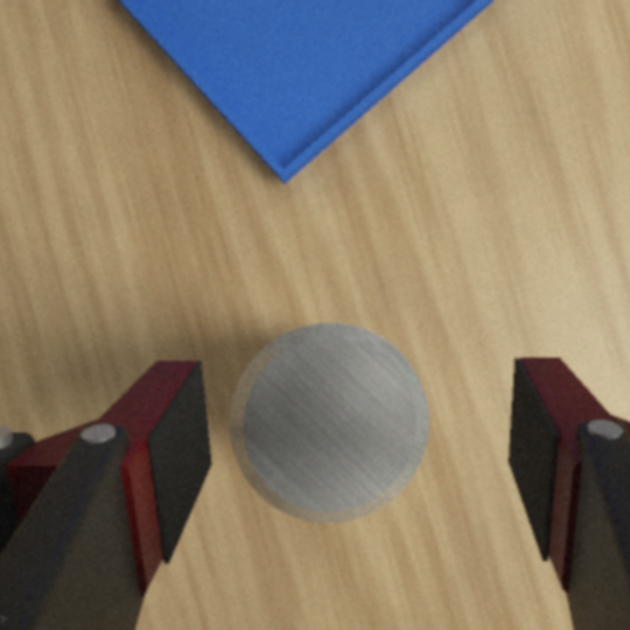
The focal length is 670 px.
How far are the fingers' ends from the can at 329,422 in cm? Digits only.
4.2
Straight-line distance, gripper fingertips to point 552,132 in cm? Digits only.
23.5
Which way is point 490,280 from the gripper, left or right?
right
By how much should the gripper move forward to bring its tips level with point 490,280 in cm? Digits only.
18.5
